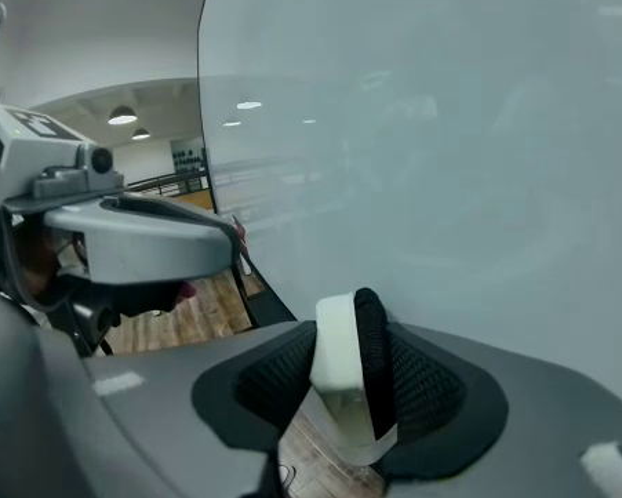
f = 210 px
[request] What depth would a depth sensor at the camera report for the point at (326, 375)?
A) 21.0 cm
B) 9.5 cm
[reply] B
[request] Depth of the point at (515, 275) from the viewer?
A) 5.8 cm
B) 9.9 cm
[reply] A
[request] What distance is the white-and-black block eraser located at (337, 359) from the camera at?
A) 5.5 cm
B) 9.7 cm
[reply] B
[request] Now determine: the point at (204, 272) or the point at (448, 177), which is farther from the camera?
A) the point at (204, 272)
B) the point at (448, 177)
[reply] A
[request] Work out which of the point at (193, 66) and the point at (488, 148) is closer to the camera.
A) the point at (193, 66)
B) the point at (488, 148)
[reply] B
